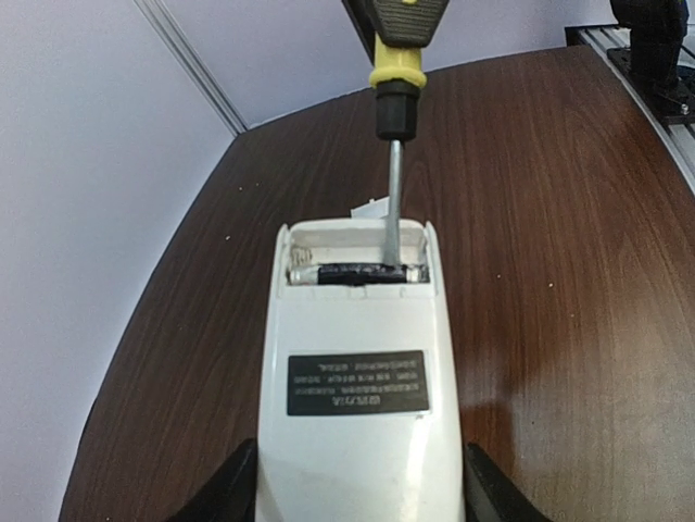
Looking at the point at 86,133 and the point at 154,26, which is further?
the point at 154,26

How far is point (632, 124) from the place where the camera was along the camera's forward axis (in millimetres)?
301

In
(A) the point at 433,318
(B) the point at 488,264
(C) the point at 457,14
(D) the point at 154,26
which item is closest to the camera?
(A) the point at 433,318

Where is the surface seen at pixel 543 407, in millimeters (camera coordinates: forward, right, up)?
(202, 119, -86)

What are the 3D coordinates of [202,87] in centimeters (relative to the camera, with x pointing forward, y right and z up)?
(67.1, -33.2, 39.6)

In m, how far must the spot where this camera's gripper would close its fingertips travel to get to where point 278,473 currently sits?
0.025

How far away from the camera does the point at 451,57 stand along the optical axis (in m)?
0.553

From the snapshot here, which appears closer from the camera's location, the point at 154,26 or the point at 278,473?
the point at 278,473

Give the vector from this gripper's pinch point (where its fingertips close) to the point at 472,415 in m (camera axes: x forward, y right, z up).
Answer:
(0.127, 0.076, -0.042)

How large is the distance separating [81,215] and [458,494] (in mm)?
590

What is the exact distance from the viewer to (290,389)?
0.091 m

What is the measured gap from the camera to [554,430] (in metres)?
0.191

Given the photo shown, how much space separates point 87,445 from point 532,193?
60.8 centimetres

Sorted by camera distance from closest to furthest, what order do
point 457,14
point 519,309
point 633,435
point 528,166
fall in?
point 633,435 < point 519,309 < point 528,166 < point 457,14

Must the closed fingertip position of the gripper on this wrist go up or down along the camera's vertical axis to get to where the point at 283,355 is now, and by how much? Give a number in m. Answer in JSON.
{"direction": "up", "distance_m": 0.030}

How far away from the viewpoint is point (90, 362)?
42.7 centimetres

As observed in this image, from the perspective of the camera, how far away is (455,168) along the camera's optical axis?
0.371 meters

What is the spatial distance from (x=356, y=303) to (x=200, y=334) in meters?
0.336

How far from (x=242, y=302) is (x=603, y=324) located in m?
0.341

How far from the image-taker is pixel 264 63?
640 mm

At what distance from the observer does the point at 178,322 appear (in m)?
0.417

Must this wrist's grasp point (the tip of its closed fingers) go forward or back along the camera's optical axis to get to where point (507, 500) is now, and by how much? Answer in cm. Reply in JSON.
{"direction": "back", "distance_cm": 3.0}

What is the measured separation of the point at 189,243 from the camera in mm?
526

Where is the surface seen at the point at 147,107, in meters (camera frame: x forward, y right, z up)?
(0.553, -0.388, 0.304)

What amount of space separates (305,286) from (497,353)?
0.588 ft

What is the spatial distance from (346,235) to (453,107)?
408 millimetres
